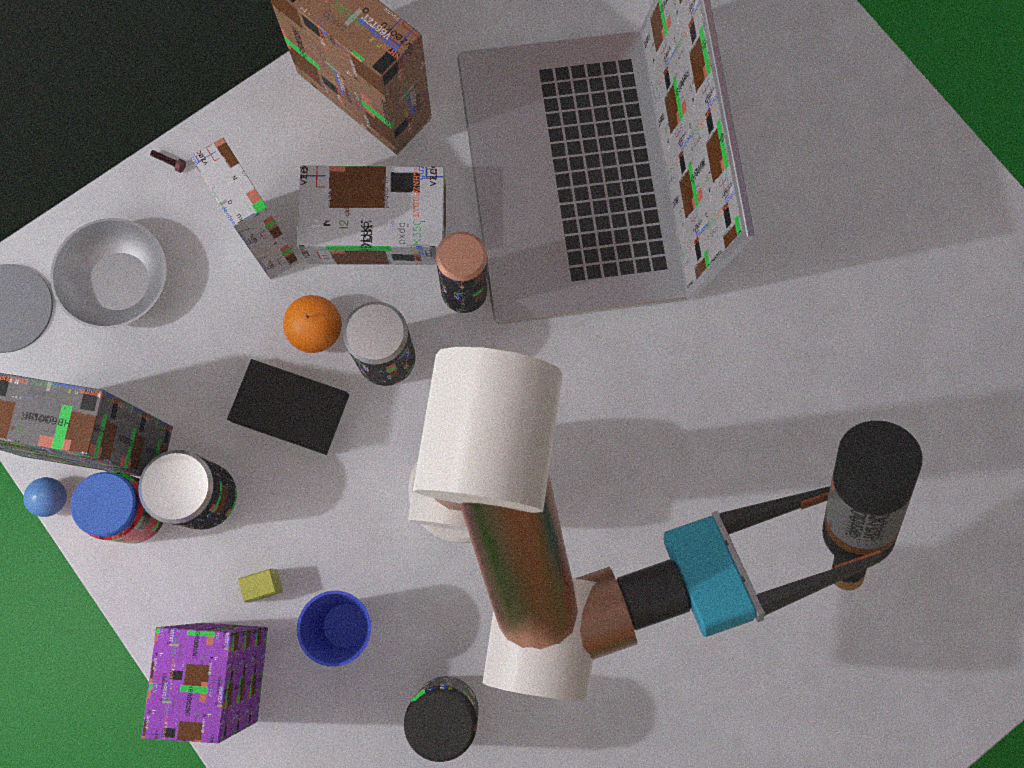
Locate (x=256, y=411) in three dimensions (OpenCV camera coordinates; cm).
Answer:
(-28.0, 3.0, 115.6)

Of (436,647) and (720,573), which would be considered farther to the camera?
(436,647)

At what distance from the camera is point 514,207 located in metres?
1.219

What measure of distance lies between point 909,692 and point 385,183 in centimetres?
79.2

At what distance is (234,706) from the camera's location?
1.004m

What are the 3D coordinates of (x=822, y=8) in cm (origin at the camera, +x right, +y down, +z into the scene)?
(37.9, -45.9, 129.0)

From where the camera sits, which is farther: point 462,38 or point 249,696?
point 462,38

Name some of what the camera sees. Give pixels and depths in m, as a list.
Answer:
- bolt (170, 161): 1.223 m
- ball (45, 497): 1.115 m

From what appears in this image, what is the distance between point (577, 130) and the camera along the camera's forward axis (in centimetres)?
123.8

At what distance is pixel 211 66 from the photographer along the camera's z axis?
1656 mm

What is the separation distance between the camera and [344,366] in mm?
1191

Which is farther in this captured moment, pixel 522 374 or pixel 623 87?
pixel 623 87

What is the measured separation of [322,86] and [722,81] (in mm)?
471

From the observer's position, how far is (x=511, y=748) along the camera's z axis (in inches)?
43.87

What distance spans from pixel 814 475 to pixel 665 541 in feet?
1.159

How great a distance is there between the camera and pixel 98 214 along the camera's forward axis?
1220 millimetres

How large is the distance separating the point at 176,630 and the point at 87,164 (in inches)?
38.06

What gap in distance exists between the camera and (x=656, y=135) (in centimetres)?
124.0
